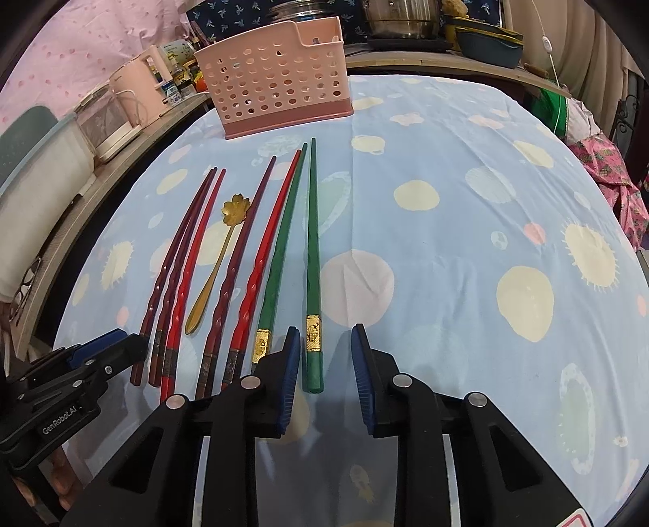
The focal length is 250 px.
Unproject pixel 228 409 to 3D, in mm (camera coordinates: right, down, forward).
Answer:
(-29, 40, 62)

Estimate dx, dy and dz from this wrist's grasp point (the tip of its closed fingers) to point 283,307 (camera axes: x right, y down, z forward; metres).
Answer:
(-0.025, -0.016, 0.010)

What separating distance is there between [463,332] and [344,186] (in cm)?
13.5

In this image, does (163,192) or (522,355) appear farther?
(163,192)

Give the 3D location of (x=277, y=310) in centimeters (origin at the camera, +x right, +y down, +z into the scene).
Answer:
(-2.7, 2.2, 13.9)

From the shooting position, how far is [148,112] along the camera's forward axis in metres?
0.485

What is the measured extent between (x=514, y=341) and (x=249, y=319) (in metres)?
0.147

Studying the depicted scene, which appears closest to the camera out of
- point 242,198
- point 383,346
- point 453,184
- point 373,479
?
point 373,479

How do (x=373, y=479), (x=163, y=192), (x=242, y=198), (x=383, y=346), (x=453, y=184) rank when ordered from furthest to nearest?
(x=163, y=192) → (x=242, y=198) → (x=453, y=184) → (x=383, y=346) → (x=373, y=479)

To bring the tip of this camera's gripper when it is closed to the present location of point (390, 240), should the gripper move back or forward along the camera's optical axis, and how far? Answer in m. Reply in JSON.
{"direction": "forward", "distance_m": 0.022}

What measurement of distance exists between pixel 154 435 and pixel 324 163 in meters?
0.224

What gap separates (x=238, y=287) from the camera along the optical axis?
153 millimetres

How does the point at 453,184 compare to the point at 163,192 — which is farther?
the point at 163,192

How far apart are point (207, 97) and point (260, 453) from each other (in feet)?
2.467

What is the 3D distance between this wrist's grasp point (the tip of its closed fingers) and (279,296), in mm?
39

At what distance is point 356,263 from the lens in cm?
14.7

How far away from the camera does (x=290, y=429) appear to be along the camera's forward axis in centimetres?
10.2

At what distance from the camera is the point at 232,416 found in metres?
0.060

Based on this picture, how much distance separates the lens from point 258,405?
0.069 metres

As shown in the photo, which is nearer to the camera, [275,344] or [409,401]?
[409,401]

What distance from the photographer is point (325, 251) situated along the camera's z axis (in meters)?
0.156

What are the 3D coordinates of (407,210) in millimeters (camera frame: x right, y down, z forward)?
(55, -42, 162)

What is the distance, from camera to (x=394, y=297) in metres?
0.130

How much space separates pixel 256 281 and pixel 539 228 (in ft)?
0.664

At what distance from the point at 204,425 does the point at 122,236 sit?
11.31 inches

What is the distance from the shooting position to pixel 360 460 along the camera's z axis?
0.088 m

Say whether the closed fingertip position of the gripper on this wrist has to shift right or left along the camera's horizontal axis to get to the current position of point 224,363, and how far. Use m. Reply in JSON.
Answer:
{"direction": "left", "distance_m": 0.058}
